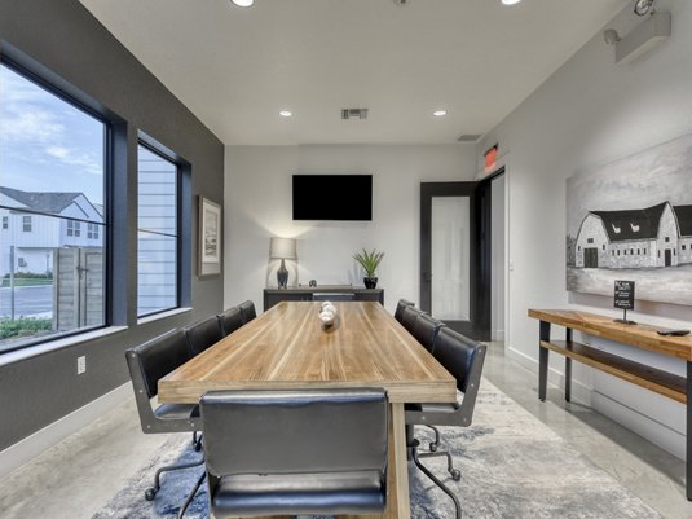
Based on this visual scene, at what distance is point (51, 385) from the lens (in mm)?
2362

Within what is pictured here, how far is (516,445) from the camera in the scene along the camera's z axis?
2.26 meters

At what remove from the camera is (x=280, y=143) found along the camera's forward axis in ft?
17.9

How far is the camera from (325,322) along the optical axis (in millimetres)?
2119

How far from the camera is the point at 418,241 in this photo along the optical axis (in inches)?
213

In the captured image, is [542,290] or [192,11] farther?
[542,290]

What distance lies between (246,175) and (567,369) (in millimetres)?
4732

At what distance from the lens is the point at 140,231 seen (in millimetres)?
3616

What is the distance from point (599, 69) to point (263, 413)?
11.0 feet

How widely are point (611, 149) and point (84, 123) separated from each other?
3965 mm

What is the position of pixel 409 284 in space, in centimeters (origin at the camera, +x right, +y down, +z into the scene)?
(94, 36, 545)

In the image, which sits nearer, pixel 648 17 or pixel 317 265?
pixel 648 17

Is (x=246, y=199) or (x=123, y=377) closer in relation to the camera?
(x=123, y=377)

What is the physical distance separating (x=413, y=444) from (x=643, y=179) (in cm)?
218

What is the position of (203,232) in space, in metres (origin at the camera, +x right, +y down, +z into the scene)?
(-1.79, -0.34, 4.72)

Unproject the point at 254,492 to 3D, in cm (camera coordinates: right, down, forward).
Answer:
(-26, 66, 105)

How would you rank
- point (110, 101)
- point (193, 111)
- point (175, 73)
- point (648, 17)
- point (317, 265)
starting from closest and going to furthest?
point (648, 17) → point (110, 101) → point (175, 73) → point (193, 111) → point (317, 265)

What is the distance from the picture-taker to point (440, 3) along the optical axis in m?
2.46

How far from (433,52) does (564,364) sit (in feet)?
9.52

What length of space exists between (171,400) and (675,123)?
2951 mm

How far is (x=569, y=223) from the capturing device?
307cm

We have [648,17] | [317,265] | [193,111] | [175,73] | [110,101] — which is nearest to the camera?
[648,17]

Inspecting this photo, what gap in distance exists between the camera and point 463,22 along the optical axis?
2.65 meters
